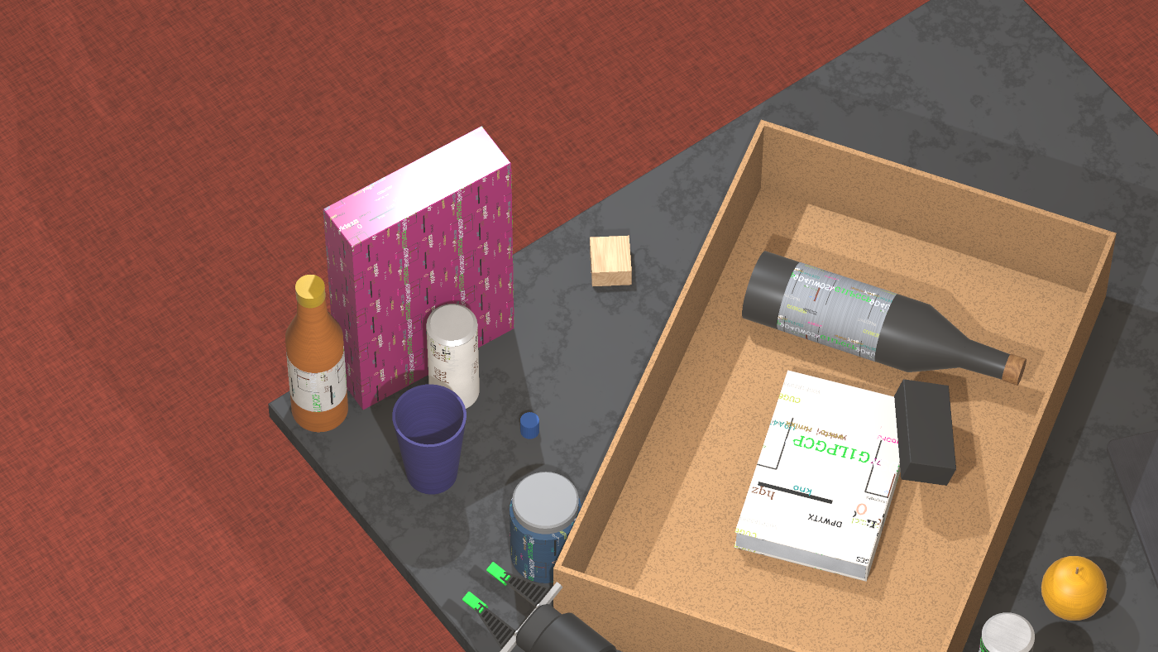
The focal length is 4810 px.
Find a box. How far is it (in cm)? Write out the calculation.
Location: (420, 260)
Endpoints: (332, 315), (511, 221)
Span in the image = √((511 - 332)² + (315 - 221)²) = 202 px
True span ≈ 21.1 cm
Depth = focal length × true span / span in the image = 4810 × 21.1 / 202 = 502.4 cm
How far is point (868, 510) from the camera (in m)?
4.99
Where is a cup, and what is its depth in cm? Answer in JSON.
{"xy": [430, 436], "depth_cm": 503.9}
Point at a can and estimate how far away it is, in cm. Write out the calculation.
Location: (454, 351)
Endpoints: (428, 357), (478, 355)
Span in the image = √((478 - 428)² + (357 - 355)²) = 50 px
True span ≈ 5.2 cm
Depth = focal length × true span / span in the image = 4810 × 5.2 / 50 = 500.2 cm
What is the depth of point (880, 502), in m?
4.99
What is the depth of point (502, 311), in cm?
510.7
